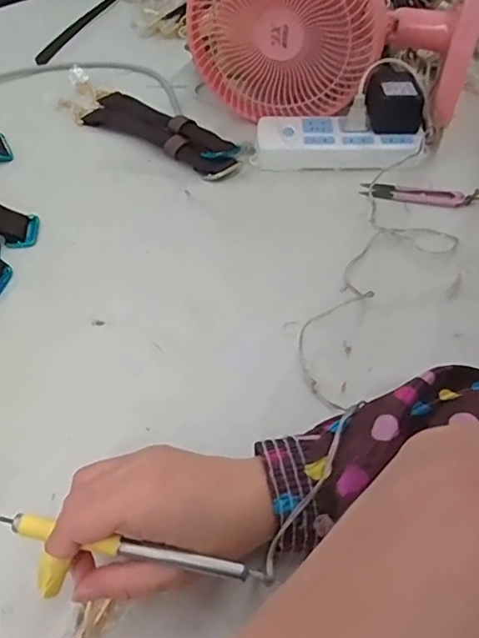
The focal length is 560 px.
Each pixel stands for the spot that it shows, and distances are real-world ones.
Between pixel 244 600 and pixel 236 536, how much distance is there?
0.062 metres

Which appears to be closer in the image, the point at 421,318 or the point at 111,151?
the point at 421,318

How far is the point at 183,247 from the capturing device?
54.3 centimetres

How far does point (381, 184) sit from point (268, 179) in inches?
4.73

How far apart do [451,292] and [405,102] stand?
0.761 ft

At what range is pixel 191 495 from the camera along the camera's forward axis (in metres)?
0.298

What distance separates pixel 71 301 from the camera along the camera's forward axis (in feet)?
1.636

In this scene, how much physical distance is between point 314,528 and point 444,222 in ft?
1.153

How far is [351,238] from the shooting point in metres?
0.545

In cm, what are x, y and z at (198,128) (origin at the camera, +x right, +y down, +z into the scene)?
(-4.8, -22.3, 64.9)

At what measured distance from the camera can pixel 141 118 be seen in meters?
0.688

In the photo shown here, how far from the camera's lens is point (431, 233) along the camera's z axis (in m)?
0.535

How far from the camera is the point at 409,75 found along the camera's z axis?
2.048ft

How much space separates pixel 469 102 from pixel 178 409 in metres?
0.582

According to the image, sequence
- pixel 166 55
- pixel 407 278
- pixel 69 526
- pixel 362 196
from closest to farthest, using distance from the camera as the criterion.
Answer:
pixel 69 526 → pixel 407 278 → pixel 362 196 → pixel 166 55

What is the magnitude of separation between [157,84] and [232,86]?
0.145 meters

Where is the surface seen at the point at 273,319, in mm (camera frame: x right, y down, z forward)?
(28, 0, 479)

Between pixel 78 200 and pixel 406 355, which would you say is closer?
pixel 406 355

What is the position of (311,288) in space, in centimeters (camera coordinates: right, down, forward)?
(6.4, -2.7, 50.0)

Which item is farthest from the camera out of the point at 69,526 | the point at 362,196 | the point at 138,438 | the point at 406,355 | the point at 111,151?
the point at 111,151

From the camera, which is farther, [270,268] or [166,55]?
[166,55]

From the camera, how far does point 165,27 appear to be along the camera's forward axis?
864 millimetres

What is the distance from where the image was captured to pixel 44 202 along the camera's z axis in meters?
0.590
